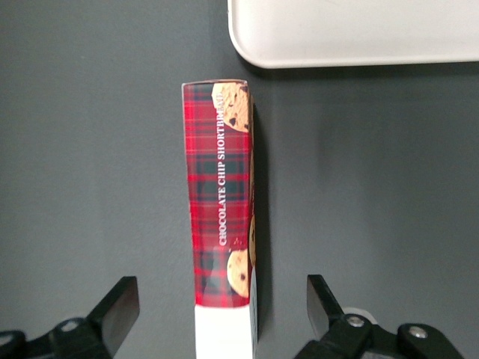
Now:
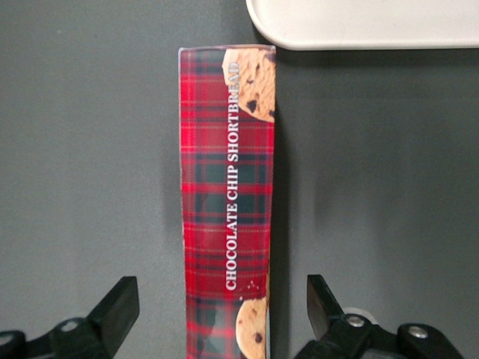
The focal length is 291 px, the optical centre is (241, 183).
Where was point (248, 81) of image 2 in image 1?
[229, 105]
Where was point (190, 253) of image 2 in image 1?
[195, 222]
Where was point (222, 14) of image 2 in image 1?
[211, 40]
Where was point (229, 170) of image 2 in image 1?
[219, 165]
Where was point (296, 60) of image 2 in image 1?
[270, 75]
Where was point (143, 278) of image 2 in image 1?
[156, 249]
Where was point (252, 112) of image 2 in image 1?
[233, 126]
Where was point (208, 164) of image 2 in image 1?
[204, 161]
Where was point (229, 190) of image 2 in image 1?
[219, 178]
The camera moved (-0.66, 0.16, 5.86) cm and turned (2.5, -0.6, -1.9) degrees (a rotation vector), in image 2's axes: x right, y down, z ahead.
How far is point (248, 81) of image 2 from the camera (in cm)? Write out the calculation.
Match in image 1: (229, 105)
Lens distortion: small
Without the rotation = (229, 105) rotated by (-2.5, 0.6, 1.9) degrees = (235, 118)
Disparity in y = 118 - 81 = 37 px
Pixels from centre = 118 - 183 = -65 px
Depth = (focal length × move down - pixels from centre × move ahead) / disparity = (291 × 0.16 - (-65) × 5.86) / 37 = (46.56 - (-380.9)) / 37 = 427.46 / 37 = 11.6 cm
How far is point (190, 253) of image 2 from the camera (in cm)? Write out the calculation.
Match in image 1: (195, 222)
Lens distortion: small
Without the rotation = (195, 222) rotated by (-2.5, 0.6, 1.9) degrees = (196, 233)
Disparity in y = 233 - 253 = -20 px
Pixels from centre = 233 - 183 = 50 px
Depth = (focal length × move down - pixels from centre × move ahead) / disparity = (291 × 0.16 - 50 × 5.86) / (-20) = (46.56 - 293) / (-20) = -246.44 / (-20) = 12.3 cm
